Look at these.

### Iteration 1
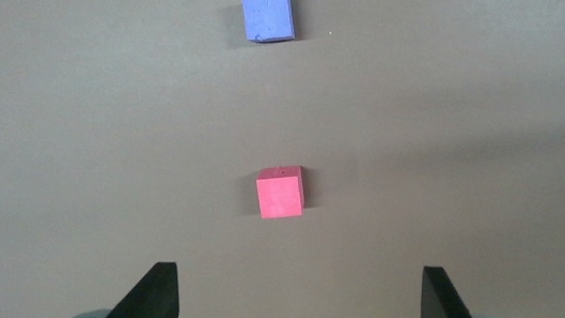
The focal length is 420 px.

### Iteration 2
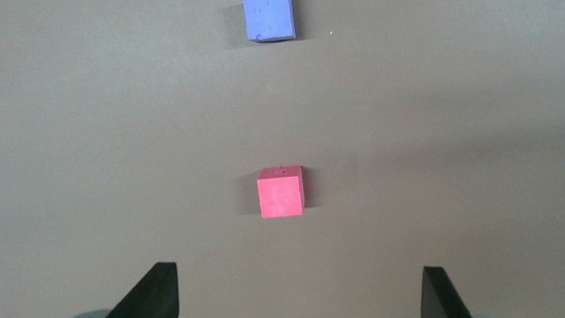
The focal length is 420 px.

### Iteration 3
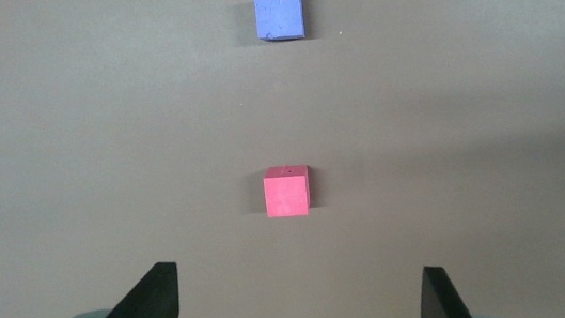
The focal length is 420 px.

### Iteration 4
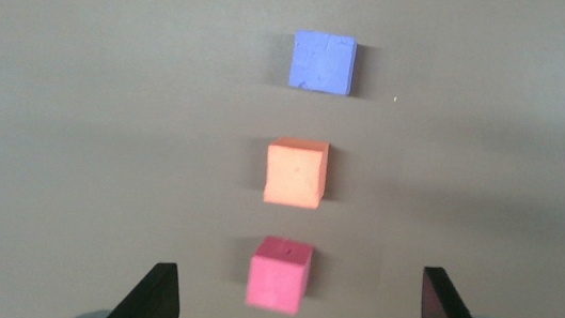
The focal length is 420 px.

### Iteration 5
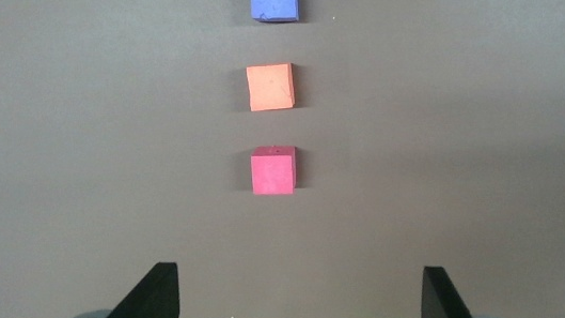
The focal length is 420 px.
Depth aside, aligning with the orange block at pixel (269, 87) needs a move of 71mm left and 89mm up.
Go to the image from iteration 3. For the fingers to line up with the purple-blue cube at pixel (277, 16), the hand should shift 55mm left.
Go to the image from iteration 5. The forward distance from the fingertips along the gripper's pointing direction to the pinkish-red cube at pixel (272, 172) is 443mm.
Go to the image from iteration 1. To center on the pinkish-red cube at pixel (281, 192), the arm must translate left.
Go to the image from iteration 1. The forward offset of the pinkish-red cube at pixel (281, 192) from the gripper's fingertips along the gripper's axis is 425mm.
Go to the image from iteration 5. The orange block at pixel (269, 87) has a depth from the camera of 582mm.
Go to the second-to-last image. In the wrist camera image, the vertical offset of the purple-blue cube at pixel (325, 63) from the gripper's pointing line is 110mm up.
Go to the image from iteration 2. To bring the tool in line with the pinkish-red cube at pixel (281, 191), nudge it left.
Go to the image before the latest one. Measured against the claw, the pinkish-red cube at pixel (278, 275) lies left.
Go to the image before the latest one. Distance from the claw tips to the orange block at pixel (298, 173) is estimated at 278mm.
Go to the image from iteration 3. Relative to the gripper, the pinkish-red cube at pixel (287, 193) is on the left.
